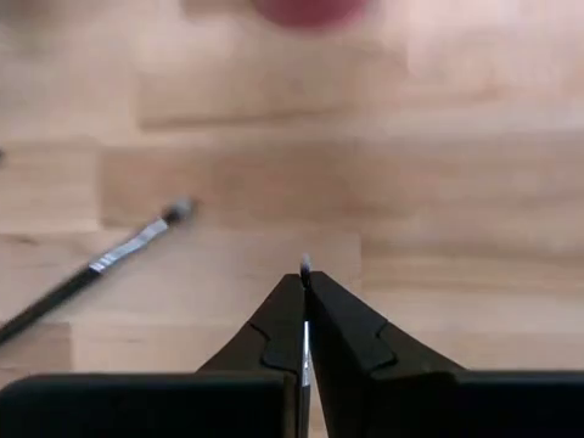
Query: What's the range from the camera to the point at 77,185 (m)? Digits only.
Result: 0.180
Query: What's the range from the camera to the point at 410,223 (m)? Digits only.
Result: 0.161
Query: What's the range from the camera to the point at 560,312 (m)? Digits only.
Result: 0.154
Query: What's the range from the camera to the point at 167,52 (m)? Digits only.
Result: 0.172
Query: What's the range from the camera to the point at 456,61 (m)? Digits only.
Result: 0.156
Query: What's the range from the camera to the point at 304,220 (m)? Digits only.
Result: 0.166
Query: What depth would a depth sensor at the camera report for the point at 258,118 (m)? Digits only.
Result: 0.167
